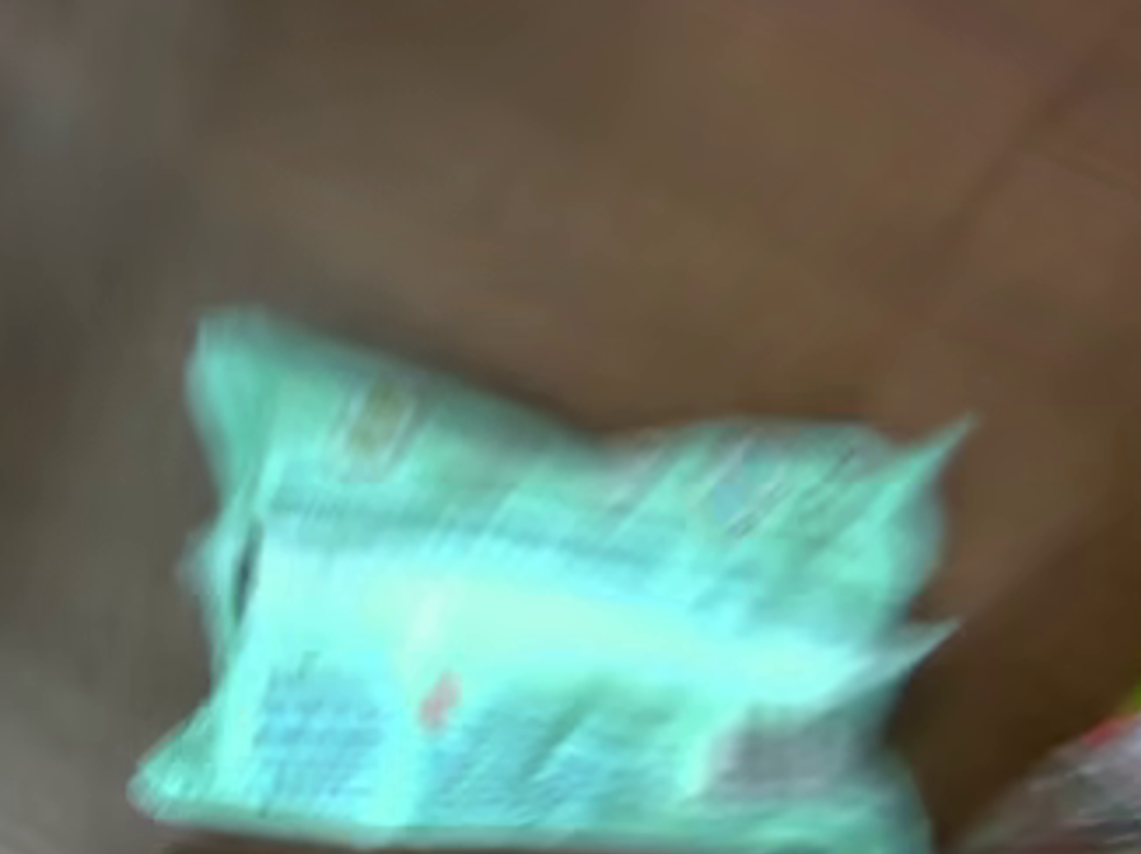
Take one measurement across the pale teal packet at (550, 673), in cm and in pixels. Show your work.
True size ≈ 6.8 cm
Opposite edges: (528, 844), (583, 435)
Size in pixels = √((583 − 528)² + (844 − 435)²) = 413 px
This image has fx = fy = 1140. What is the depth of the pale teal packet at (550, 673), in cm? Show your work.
Depth = focal length × true size ÷ size in pixels = 1140 × 6.8 ÷ 413 = 18.8 cm
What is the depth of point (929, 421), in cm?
20.6
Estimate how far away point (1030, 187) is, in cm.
20.6
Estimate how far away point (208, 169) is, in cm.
21.1
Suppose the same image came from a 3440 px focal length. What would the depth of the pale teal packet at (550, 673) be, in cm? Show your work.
Depth = focal length × true size ÷ size in pixels = 3440 × 6.8 ÷ 413 = 56.6 cm
